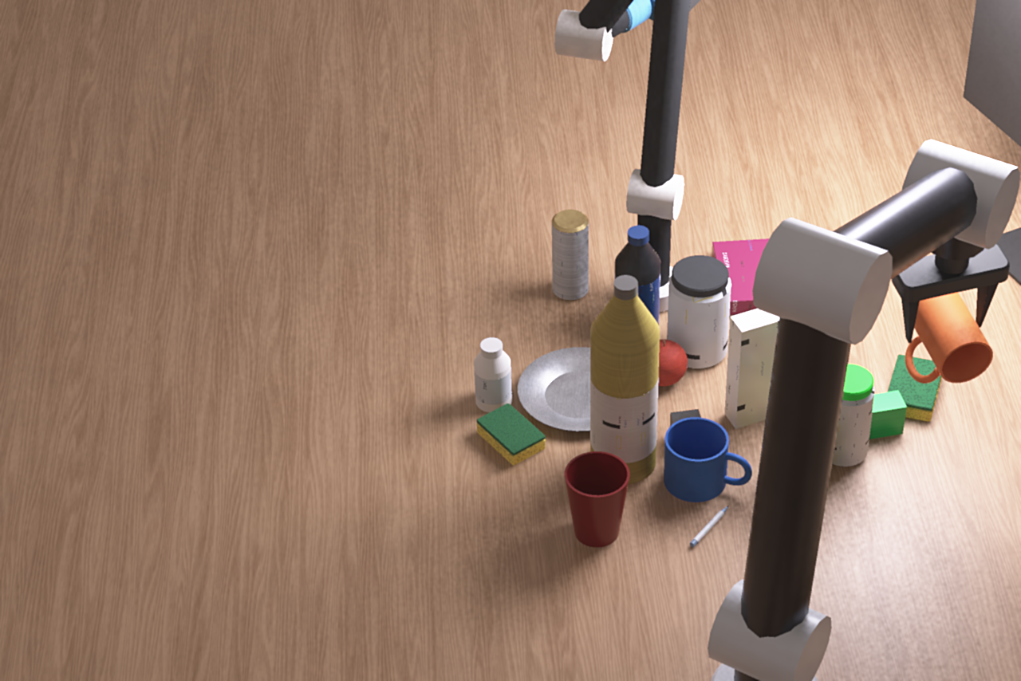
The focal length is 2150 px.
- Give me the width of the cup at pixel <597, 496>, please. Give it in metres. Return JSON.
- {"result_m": 0.07}
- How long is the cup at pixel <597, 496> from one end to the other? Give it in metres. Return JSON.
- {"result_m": 0.12}
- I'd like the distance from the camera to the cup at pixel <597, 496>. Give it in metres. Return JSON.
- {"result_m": 2.69}
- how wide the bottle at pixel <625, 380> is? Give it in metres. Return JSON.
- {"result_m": 0.09}
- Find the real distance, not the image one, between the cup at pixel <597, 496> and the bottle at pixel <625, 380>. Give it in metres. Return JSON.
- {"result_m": 0.15}
